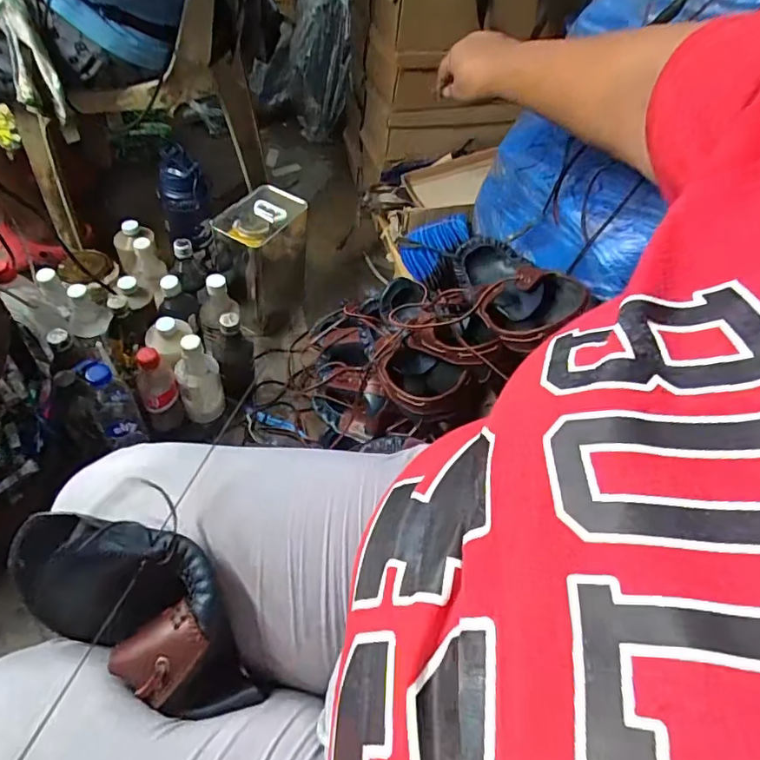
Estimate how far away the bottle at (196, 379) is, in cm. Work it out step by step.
Endpoints: (186, 335), (212, 423)
Physical span ~ 14.6 cm
Apparent span = sqrt((212 - 186)**2 + (423 - 335)**2) = 92 px
Focal length ~ 520 px
Depth = focal length * physical span / apparent span = 520 * 14.6 / 92 = 82.5 cm
